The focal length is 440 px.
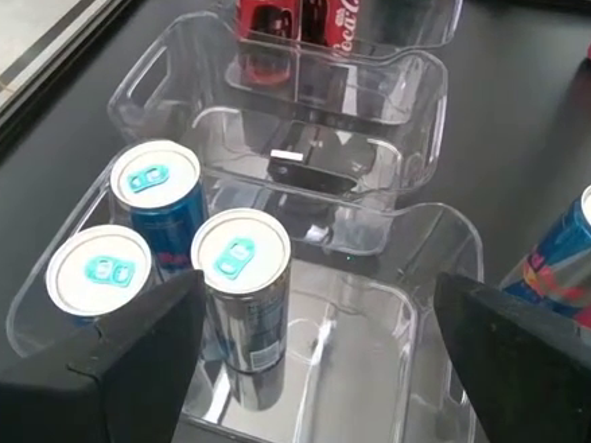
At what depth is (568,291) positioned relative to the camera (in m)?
0.280

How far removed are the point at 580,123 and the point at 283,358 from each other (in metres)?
0.425

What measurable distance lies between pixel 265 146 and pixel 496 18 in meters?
0.408

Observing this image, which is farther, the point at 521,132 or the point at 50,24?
the point at 50,24

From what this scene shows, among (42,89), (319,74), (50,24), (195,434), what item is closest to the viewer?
(195,434)

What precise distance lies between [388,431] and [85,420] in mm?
291

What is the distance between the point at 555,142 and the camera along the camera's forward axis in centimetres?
47.2

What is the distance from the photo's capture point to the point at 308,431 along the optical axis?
0.302m

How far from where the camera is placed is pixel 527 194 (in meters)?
0.428

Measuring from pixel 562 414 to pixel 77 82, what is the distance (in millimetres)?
579

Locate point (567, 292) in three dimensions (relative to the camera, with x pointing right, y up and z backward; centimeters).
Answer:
(17.4, -4.6, -28.2)

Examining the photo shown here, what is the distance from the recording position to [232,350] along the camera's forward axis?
0.892 ft

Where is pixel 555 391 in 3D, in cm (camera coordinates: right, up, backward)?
(4.0, -2.6, -6.8)

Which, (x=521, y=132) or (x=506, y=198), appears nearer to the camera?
(x=506, y=198)

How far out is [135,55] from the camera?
1.803 ft

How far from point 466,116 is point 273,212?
27.8cm

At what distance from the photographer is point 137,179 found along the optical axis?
0.249 meters

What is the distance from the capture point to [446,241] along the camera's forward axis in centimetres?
29.9

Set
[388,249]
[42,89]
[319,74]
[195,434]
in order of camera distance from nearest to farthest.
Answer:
[195,434] → [388,249] → [319,74] → [42,89]

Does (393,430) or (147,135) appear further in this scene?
(147,135)

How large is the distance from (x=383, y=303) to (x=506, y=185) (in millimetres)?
189

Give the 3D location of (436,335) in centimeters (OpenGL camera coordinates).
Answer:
(11.0, -8.9, -34.4)

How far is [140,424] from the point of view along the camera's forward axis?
0.232ft
